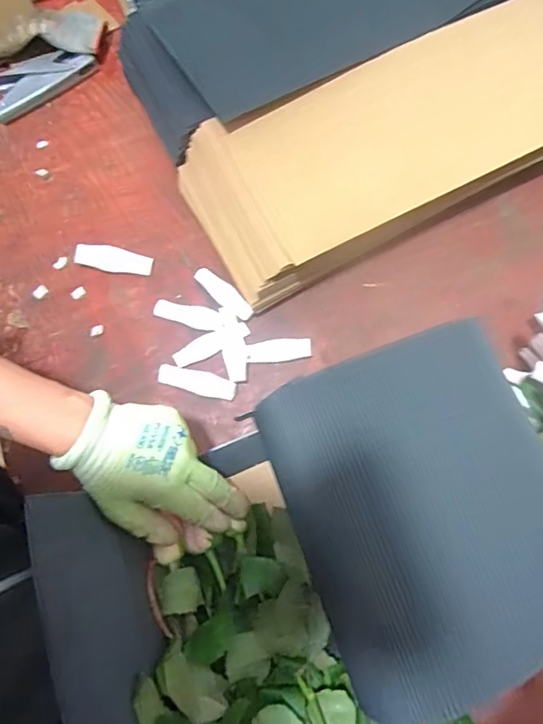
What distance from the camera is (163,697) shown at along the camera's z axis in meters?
0.41

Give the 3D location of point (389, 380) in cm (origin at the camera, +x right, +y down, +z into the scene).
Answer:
(8.1, 1.1, 32.8)

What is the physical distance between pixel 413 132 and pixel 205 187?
0.843ft

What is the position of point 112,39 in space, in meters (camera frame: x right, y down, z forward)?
(-0.234, -0.477, 0.684)

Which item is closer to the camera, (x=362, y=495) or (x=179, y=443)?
(x=362, y=495)

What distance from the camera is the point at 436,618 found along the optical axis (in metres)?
0.30

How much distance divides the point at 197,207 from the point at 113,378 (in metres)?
0.23

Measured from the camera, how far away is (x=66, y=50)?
674 millimetres

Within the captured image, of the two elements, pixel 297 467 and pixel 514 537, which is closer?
pixel 514 537

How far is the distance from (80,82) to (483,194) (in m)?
0.59

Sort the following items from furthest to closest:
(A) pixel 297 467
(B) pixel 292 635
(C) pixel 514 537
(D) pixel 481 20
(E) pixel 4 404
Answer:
(D) pixel 481 20 → (B) pixel 292 635 → (E) pixel 4 404 → (A) pixel 297 467 → (C) pixel 514 537

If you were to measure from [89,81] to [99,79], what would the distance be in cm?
1.3

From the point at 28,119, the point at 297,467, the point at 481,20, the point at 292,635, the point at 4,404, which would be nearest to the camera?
the point at 297,467

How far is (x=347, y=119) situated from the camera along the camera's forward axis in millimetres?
522

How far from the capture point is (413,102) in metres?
0.53

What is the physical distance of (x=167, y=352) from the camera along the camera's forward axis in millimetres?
595

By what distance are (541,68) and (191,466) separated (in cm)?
59.8

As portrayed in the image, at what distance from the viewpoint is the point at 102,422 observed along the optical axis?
0.41m

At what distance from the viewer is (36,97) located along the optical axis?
67.4 centimetres

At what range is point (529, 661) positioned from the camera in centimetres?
28.9

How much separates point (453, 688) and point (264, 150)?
50.5 centimetres

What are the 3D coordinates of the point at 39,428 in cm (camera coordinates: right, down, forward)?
(-17.5, 4.7, 40.2)

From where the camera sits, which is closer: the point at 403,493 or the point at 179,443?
the point at 403,493
